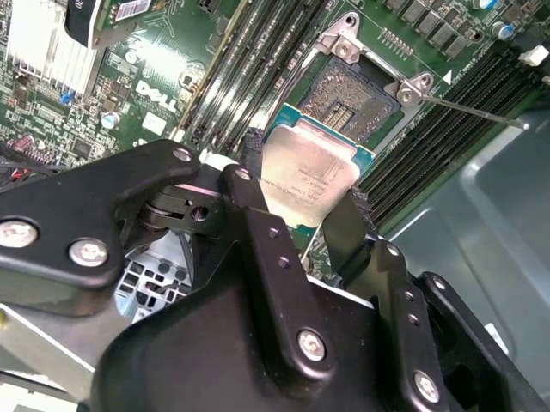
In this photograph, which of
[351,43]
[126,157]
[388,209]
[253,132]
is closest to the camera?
[126,157]

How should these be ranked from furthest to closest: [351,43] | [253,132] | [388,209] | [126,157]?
[388,209] > [351,43] > [253,132] > [126,157]

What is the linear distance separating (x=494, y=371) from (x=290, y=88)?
0.548 ft

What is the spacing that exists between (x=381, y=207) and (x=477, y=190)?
0.203 ft

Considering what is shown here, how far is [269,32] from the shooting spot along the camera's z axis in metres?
0.184

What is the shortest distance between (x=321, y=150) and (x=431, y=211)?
0.134 m

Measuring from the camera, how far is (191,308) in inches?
2.55

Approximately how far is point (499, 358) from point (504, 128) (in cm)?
17.4

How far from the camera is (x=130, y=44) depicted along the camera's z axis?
0.631 ft

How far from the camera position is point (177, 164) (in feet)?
0.327

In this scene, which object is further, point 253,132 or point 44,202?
point 253,132

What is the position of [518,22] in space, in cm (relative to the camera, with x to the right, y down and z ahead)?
(12.8, -9.5, 17.7)

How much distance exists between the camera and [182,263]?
1.035ft

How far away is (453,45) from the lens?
18.0 centimetres

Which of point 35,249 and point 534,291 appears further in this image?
point 534,291

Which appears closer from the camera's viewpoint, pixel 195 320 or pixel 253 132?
pixel 195 320

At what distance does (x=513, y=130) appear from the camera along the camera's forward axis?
0.209m

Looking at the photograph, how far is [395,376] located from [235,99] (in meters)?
0.175

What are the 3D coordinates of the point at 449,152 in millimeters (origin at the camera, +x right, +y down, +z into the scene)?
(113, -34, 219)

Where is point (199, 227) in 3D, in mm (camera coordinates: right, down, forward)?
(-23, 7, 106)

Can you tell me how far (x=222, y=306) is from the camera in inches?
2.70

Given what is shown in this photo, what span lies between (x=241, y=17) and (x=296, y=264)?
154 millimetres

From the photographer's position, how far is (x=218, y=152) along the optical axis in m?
0.227
